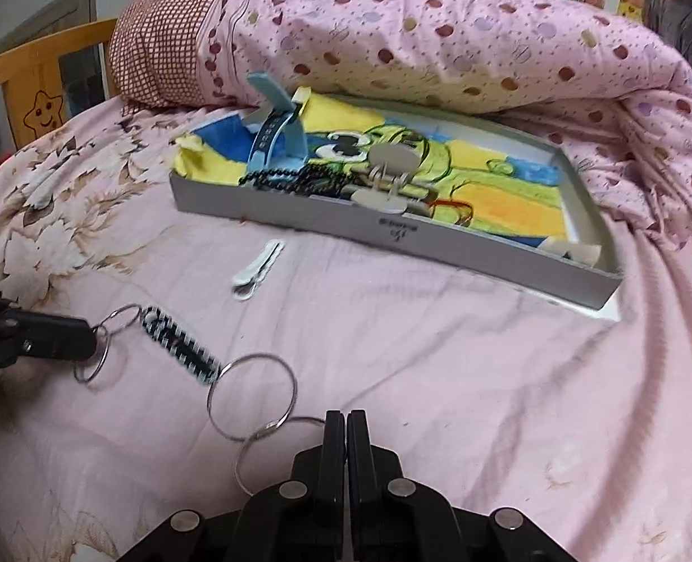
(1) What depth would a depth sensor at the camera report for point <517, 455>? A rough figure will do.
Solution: 0.13 metres
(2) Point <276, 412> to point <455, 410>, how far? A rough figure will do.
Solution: 0.08 metres
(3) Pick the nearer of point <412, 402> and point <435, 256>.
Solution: point <412, 402>
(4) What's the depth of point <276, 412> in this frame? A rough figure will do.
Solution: 0.14 metres
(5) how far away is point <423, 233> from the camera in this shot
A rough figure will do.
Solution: 0.21 metres
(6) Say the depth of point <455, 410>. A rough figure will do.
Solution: 0.14 metres
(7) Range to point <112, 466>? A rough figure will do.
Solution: 0.11 metres
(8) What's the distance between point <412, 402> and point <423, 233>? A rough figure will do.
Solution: 0.11 metres
